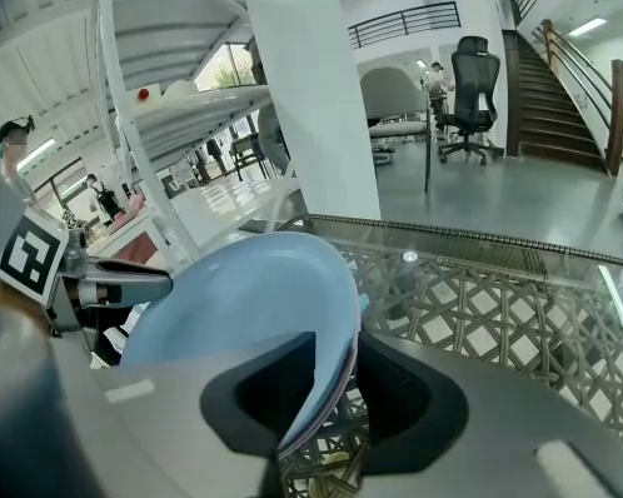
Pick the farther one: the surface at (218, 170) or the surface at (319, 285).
The surface at (218, 170) is farther.

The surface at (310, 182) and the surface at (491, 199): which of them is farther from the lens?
The farther one is the surface at (491, 199).

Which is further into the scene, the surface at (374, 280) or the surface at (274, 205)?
The surface at (274, 205) lies farther out.

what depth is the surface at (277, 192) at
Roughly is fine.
Its depth is about 74 centimeters.

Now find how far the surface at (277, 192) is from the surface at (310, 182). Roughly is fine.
Estimated: 15 centimeters.

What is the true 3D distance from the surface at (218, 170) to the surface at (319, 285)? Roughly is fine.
Straight line: 660 centimeters.

